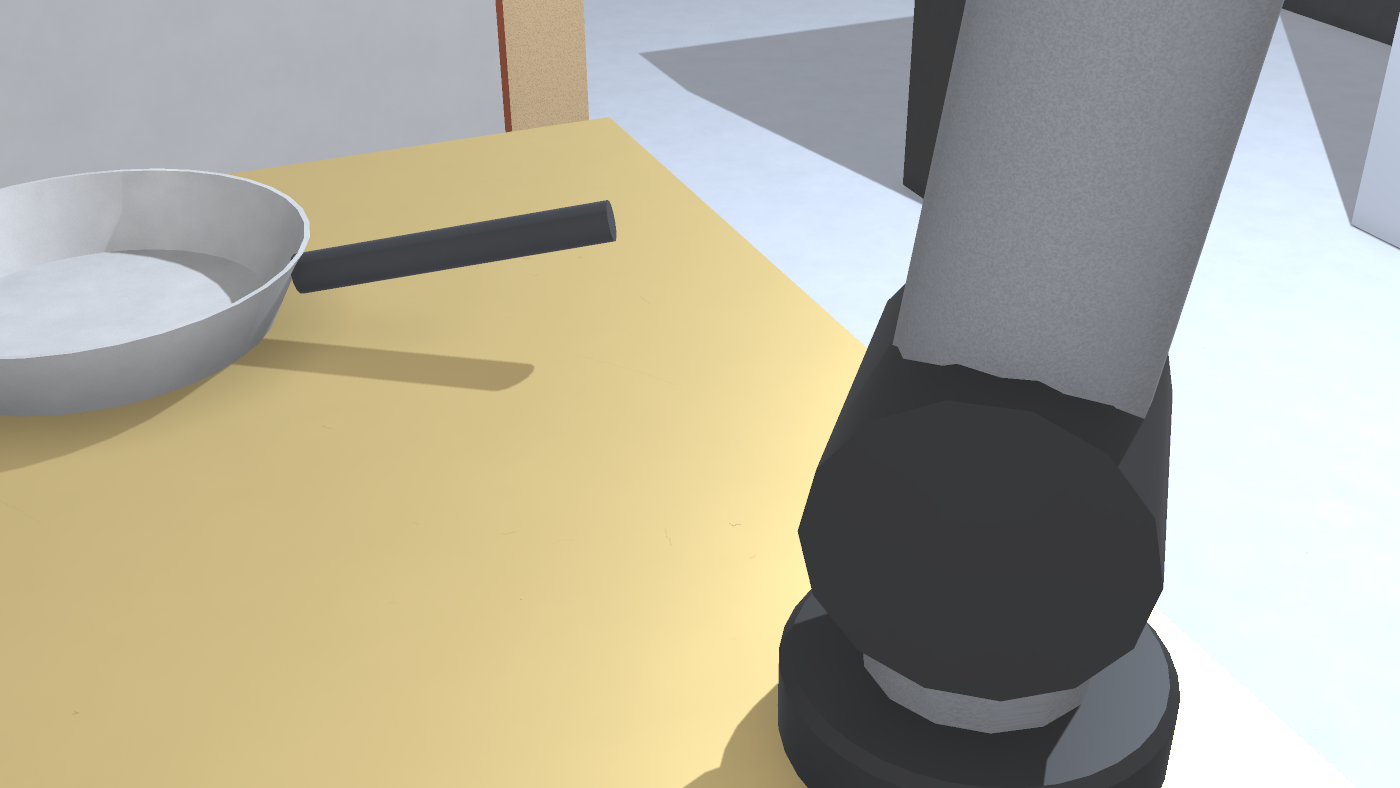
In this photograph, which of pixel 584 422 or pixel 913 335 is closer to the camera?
pixel 913 335

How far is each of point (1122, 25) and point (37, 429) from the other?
566 millimetres

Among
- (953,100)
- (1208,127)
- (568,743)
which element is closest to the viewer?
(1208,127)

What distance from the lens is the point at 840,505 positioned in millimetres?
437

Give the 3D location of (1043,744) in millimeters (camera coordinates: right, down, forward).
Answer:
(111, 113, 480)

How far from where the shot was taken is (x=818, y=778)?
49.7 centimetres

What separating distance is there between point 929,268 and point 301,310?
19.49 inches

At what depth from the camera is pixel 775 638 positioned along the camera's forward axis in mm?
581

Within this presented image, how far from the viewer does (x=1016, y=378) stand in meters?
0.419

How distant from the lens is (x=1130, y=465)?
0.413 meters

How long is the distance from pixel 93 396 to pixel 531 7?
1522 millimetres

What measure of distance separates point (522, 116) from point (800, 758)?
181.5 centimetres

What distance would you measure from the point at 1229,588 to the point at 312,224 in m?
1.234

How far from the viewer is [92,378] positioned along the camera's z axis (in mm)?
715

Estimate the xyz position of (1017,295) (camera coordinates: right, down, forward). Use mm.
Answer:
(87, -27, 407)

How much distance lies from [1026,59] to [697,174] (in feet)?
8.310

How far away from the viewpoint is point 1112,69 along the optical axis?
0.370 metres

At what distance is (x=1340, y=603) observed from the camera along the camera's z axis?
67.78 inches

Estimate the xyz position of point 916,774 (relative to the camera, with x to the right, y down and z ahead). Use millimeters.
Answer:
(68, 120, 469)

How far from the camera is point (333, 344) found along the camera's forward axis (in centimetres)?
79.6

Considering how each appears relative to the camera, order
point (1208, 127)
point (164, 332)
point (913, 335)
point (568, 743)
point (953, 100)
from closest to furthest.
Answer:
point (1208, 127) < point (953, 100) < point (913, 335) < point (568, 743) < point (164, 332)
